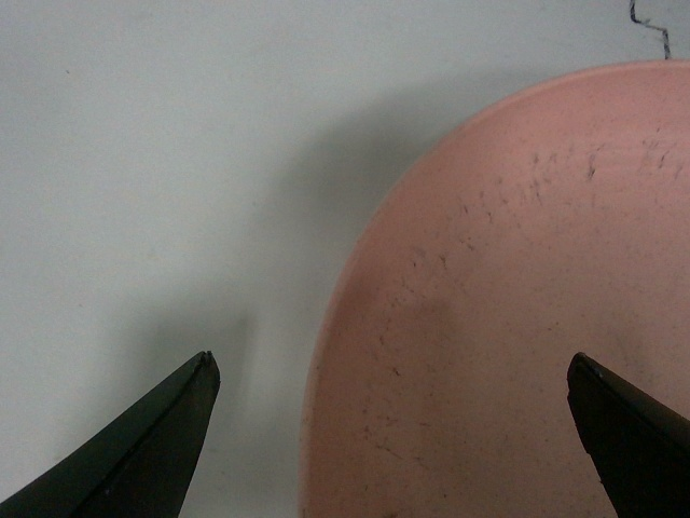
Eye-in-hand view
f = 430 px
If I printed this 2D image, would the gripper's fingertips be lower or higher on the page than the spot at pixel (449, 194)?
lower
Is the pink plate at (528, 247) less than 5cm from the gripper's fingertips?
no
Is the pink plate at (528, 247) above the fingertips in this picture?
yes
